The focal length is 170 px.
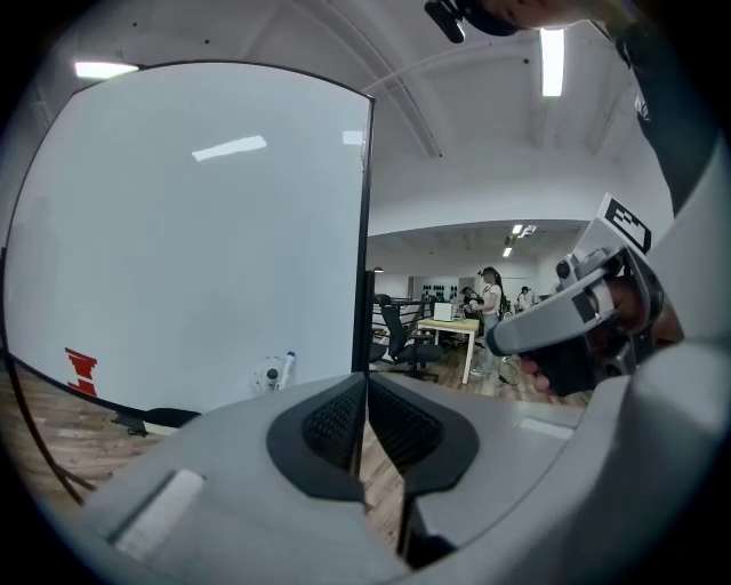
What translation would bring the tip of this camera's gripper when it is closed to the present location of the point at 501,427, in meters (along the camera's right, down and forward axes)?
(0.038, -0.007, -0.071)

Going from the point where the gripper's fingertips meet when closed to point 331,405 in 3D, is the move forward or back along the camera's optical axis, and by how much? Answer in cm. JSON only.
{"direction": "back", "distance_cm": 3.6}

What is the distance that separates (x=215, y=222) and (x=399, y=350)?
211.6 centimetres

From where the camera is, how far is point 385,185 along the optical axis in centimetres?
302.2

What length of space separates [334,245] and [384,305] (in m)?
1.90

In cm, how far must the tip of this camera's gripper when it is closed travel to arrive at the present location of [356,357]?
27.7

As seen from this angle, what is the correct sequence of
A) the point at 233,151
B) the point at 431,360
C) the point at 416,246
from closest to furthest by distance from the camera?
1. the point at 233,151
2. the point at 431,360
3. the point at 416,246

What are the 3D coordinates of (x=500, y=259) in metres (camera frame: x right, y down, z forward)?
(3.972, -0.887, 4.208)

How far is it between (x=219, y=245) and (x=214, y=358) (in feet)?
0.66

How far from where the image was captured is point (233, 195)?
0.808ft

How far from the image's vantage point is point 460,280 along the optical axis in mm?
4732

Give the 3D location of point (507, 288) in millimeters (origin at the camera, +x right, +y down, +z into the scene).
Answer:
(4146, -53, 4141)

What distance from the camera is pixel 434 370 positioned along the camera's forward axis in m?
2.40

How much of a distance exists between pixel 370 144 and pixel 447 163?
9.312 feet

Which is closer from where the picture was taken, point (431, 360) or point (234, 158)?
point (234, 158)

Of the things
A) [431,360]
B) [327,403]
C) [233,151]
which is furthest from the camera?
[431,360]

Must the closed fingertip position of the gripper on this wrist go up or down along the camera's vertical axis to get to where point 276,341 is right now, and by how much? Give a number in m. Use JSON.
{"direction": "down", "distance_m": 0.041}

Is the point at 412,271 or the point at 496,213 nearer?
the point at 496,213

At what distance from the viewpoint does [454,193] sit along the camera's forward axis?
225.0 centimetres

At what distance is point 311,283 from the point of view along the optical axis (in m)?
0.32

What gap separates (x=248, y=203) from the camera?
26.1 centimetres

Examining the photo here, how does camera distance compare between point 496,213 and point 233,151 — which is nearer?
point 233,151

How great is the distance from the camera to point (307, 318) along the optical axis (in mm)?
320

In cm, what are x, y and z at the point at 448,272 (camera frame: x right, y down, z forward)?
(244.6, -52.1, 471.1)

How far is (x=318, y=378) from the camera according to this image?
329mm

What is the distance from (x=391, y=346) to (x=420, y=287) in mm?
3036

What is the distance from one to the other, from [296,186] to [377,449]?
1.77 m
